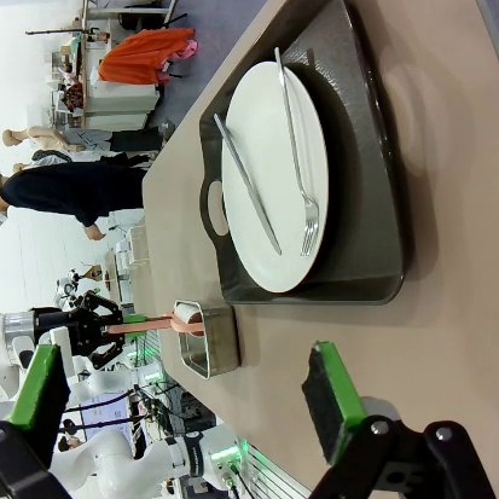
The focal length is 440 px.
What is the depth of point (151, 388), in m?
2.231
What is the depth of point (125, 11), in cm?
360.4
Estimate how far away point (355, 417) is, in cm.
10.1
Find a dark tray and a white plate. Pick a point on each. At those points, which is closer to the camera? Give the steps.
Dark tray: pixel (364, 98), depth ≈ 33.9 cm
White plate: pixel (256, 123), depth ≈ 51.2 cm
Comparison: 33.9 < 51.2
Closer: dark tray
